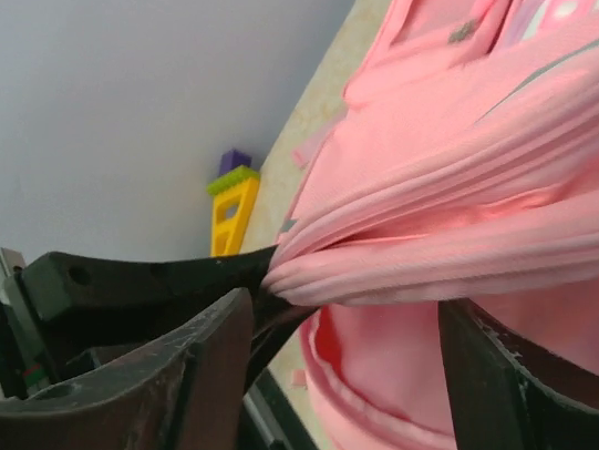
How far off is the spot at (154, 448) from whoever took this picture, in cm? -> Somewhere near 7.8 centimeters.
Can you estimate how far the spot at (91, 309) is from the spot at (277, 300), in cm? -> Just about 6.9 centimeters.
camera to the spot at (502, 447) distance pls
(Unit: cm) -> About 8.4 centimeters.
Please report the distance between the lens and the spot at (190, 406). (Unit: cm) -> Maybe 9.4 centimeters.
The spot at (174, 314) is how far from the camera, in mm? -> The spot at (174, 314) sits about 189 millimeters away.
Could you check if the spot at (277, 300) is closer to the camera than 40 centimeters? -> yes
